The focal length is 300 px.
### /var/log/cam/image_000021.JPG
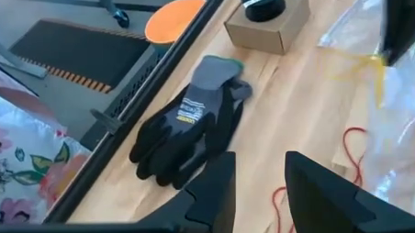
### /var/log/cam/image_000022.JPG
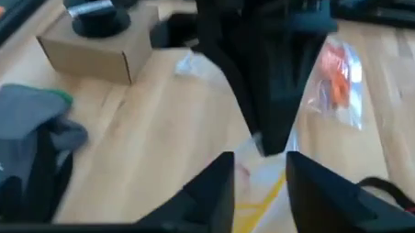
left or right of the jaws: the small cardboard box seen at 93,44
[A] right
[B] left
[B] left
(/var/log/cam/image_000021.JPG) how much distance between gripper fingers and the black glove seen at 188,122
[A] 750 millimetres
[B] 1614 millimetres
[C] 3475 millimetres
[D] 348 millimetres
[D] 348 millimetres
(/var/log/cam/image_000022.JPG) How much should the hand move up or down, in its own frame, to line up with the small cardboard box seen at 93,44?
Up by 17 millimetres.
